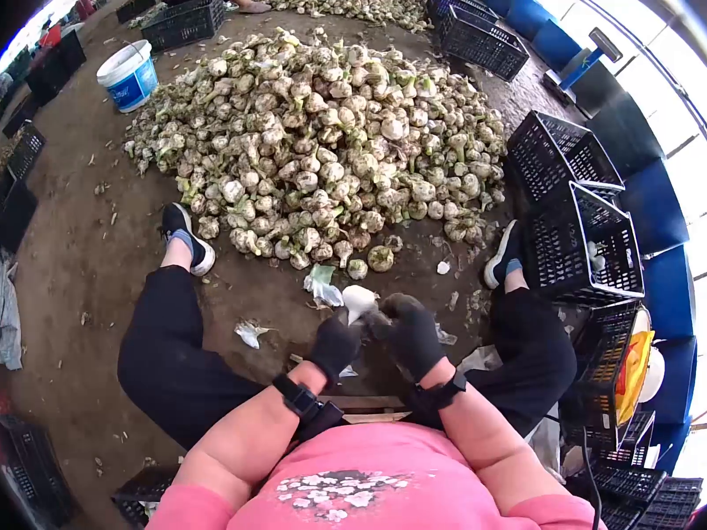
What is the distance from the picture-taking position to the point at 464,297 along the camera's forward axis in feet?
2.415

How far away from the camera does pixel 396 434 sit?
0.941ft

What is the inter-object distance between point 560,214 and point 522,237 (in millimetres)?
173

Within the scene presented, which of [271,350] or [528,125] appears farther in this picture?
[528,125]

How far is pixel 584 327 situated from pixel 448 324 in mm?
559

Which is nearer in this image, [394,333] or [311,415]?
[311,415]

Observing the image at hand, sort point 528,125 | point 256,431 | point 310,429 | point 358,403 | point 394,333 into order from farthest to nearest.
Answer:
1. point 528,125
2. point 358,403
3. point 394,333
4. point 310,429
5. point 256,431

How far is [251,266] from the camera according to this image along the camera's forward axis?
25.98 inches

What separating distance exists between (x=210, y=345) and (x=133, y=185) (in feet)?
1.903

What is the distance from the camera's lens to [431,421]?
353mm

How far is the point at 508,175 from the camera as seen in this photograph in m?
0.831

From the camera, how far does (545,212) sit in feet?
2.190

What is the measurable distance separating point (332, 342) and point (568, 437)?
2.823ft

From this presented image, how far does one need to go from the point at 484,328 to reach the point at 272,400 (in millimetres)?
649

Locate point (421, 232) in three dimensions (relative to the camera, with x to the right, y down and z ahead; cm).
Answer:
(19.2, -9.3, 75.1)

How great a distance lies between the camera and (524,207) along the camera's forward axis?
2.494 feet

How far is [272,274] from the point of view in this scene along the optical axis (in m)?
0.663

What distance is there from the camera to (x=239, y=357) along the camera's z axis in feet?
1.979

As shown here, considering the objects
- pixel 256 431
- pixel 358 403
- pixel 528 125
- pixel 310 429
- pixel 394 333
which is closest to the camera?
pixel 256 431

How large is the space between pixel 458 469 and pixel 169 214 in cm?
85.7

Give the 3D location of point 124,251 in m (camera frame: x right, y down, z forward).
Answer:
(-0.703, -0.048, 0.614)

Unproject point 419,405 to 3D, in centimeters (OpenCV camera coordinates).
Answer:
(9.9, 21.2, 36.2)
